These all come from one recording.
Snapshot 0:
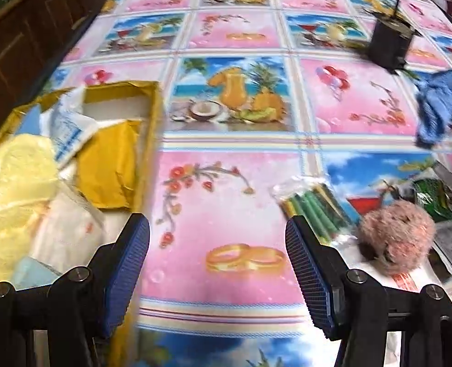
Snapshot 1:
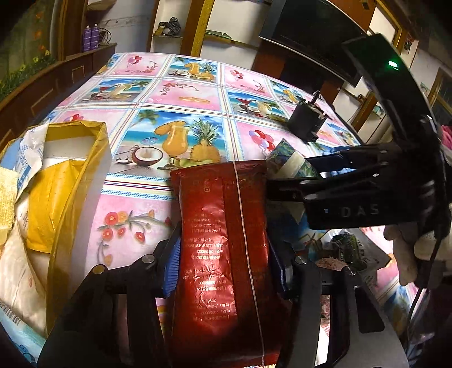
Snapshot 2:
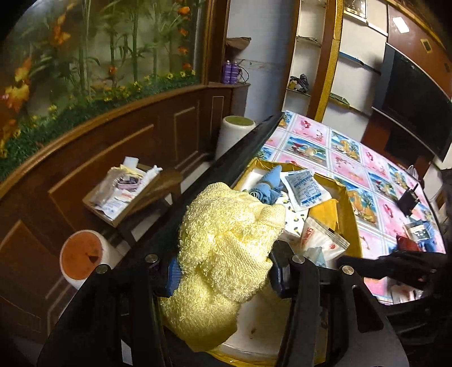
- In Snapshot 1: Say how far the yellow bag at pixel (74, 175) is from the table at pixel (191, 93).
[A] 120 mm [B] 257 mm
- [B]
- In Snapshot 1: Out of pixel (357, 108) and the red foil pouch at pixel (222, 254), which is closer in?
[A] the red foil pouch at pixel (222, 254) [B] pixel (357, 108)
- [A]
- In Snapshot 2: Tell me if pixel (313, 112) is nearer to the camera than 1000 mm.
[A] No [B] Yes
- [A]
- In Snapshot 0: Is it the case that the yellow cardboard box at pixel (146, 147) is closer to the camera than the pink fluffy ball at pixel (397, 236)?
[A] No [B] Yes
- [A]
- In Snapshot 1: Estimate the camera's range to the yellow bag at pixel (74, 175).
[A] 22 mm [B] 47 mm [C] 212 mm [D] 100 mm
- [D]
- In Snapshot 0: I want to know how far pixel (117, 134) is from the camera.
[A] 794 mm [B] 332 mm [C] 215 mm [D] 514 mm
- [C]
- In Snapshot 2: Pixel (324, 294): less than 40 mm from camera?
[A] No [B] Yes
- [A]
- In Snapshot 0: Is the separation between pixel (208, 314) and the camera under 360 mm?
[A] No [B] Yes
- [B]
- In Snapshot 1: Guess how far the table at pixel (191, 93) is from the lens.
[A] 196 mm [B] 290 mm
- [B]
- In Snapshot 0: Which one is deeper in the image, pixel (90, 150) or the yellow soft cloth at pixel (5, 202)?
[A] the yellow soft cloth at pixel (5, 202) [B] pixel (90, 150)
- [B]
